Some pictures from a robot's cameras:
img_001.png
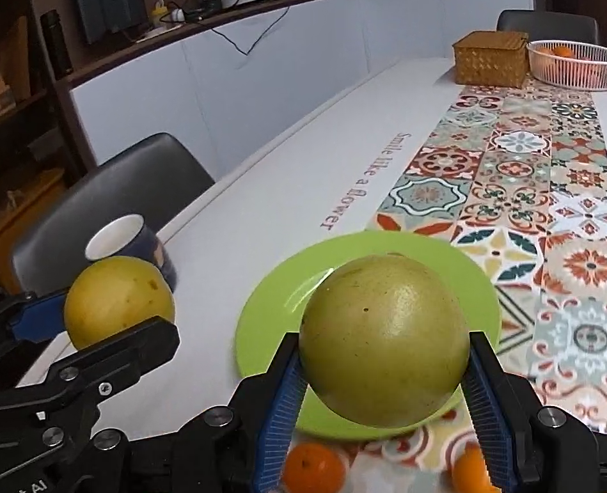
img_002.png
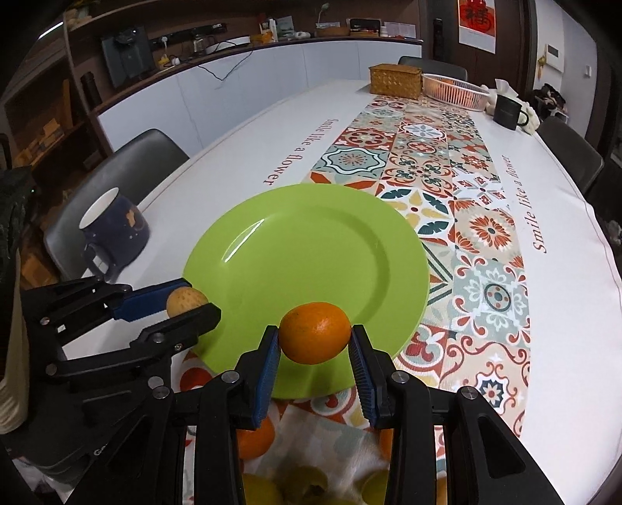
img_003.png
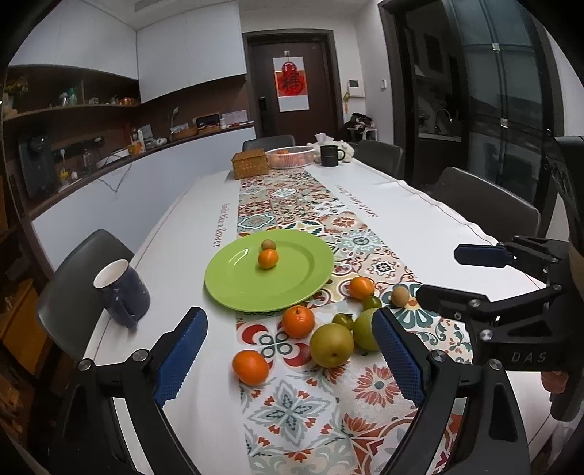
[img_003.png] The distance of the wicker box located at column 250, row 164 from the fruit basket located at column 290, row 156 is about 19.7 centimetres.
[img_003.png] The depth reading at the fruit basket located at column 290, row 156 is 101.2 centimetres.
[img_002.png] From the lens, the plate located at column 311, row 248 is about 23.0 centimetres away.
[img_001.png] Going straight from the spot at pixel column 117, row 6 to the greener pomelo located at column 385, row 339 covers 156.6 centimetres.
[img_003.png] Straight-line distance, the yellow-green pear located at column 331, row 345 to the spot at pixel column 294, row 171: 89.5 centimetres.
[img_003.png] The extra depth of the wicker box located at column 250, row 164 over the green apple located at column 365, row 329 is 73.7 centimetres.
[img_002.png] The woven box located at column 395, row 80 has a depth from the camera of 54.5 centimetres.
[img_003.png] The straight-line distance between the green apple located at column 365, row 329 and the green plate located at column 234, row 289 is 21.6 centimetres.
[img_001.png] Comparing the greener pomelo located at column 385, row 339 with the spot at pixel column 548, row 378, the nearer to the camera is the greener pomelo located at column 385, row 339.
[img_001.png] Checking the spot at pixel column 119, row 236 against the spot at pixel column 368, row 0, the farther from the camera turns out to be the spot at pixel column 368, row 0.
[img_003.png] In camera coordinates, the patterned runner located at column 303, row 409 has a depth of 19.0 centimetres.
